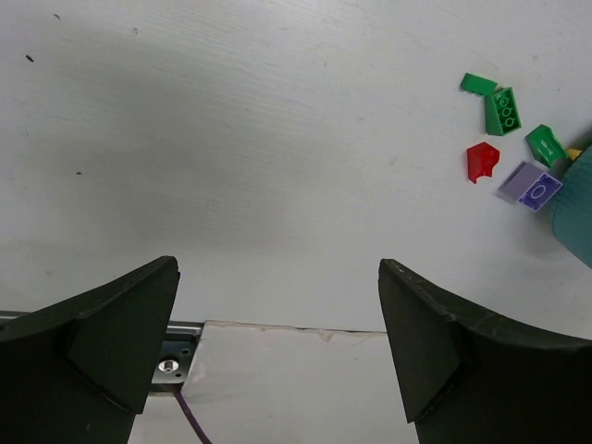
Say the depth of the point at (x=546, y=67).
26.7 cm, roughly.
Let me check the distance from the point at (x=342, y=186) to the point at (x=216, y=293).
Looks like 14.9 cm.
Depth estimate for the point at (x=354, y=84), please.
It's about 24.4 cm away.
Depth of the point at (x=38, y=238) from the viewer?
That's 26.1 cm.
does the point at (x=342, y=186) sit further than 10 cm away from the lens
yes
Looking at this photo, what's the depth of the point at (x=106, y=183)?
The camera is 24.8 cm from the point at (x=106, y=183).
